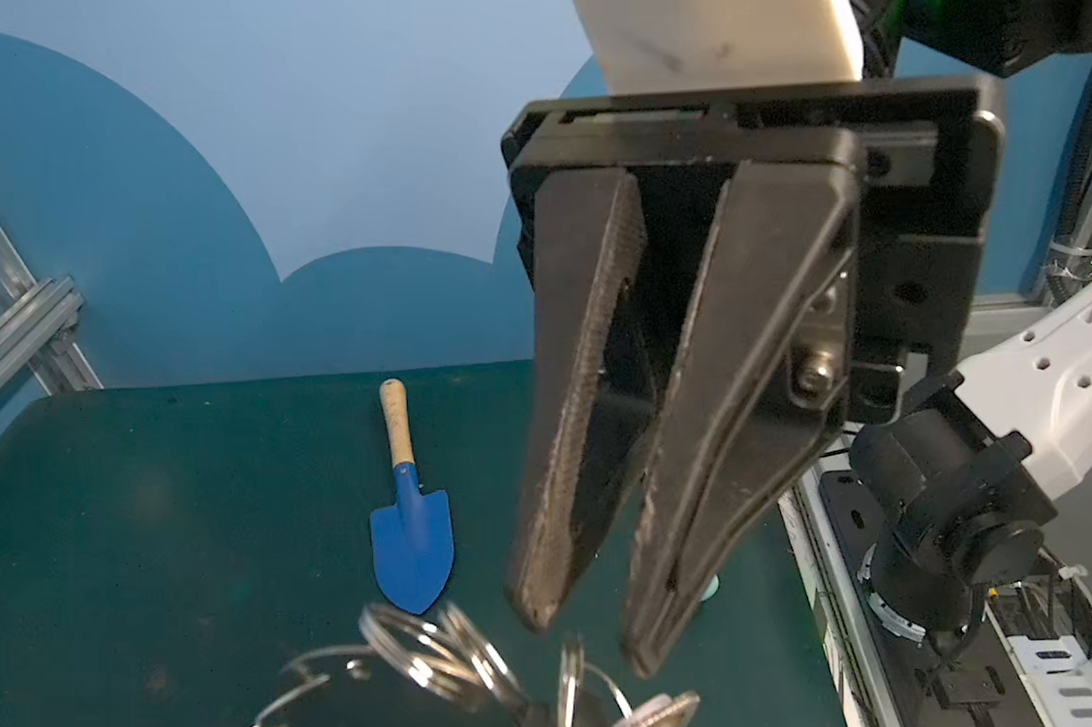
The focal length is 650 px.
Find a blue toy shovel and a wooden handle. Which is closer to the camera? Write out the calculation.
Blue toy shovel: at (412, 528), depth ≈ 48.9 cm
Wooden handle: at (392, 395), depth ≈ 57.1 cm
Comparison: 48.9 < 57.1
Closer to the camera: blue toy shovel
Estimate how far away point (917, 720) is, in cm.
36.7
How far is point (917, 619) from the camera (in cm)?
38.8
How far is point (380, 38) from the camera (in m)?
0.513
